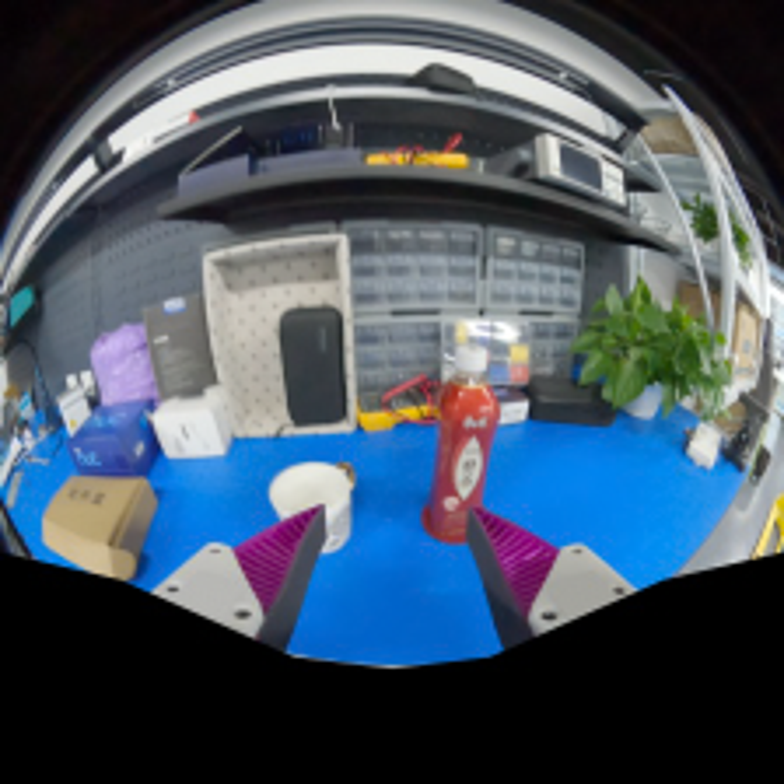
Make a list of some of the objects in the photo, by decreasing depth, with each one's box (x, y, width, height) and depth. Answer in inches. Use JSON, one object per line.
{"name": "black rectangular case", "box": [528, 378, 88, 49], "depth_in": 21.3}
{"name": "beige fabric storage bin", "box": [203, 234, 154, 204], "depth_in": 19.8}
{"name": "black rectangular case", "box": [280, 308, 66, 119], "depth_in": 19.1}
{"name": "dark gray box", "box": [144, 294, 73, 105], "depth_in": 18.4}
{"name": "white box", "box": [150, 385, 84, 73], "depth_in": 17.9}
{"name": "white cup", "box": [270, 462, 87, 91], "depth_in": 13.4}
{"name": "red bottle", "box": [424, 346, 76, 196], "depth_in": 10.4}

